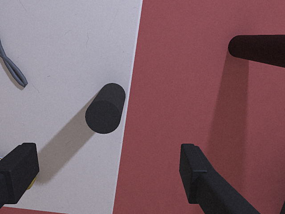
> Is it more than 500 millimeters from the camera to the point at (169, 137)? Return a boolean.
true
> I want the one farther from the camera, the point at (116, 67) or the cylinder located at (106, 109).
the point at (116, 67)
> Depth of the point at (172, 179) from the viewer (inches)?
approximately 45.3 inches
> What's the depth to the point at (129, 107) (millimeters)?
approximately 1040 millimeters
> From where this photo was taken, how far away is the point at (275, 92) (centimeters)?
approximately 102.9 centimeters
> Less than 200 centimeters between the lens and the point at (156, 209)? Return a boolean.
true
